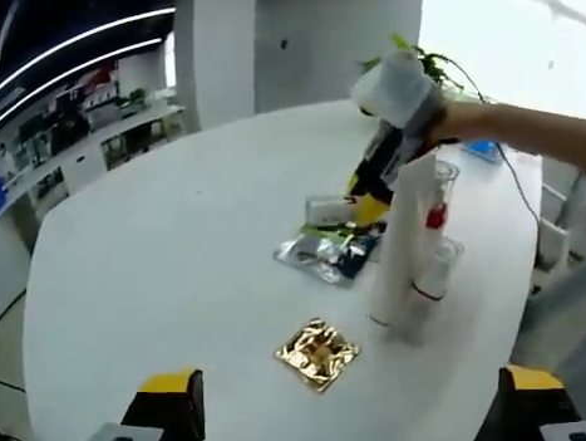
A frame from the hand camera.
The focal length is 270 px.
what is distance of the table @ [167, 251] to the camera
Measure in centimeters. 39.0 cm
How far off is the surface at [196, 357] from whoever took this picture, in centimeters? 24.1 cm
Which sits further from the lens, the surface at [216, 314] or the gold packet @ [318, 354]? The surface at [216, 314]
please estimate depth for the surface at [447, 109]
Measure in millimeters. 217 mm
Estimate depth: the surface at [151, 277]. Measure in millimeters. 347 mm
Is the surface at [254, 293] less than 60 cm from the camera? Yes
